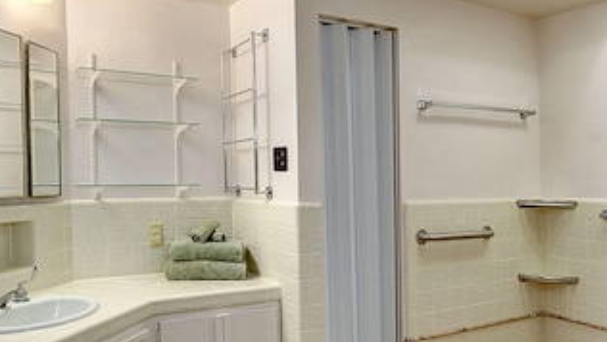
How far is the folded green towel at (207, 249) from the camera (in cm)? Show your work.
Endpoints: (169, 249), (245, 250)
Actual size ≈ 36.2 cm
Size in pixels = √((245 − 169)² + (250 − 249)²) = 76 px
Focal length ≈ 550 px
Distance = focal length × actual size ÷ size in pixels = 550 × 36.2 ÷ 76 = 262.0 cm
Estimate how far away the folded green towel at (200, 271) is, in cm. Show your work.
Endpoints: (164, 270), (247, 270)
Actual size ≈ 38.9 cm
Size in pixels = 247 − 164 = 83 px
Distance = focal length × actual size ÷ size in pixels = 550 × 38.9 ÷ 83 = 257.8 cm
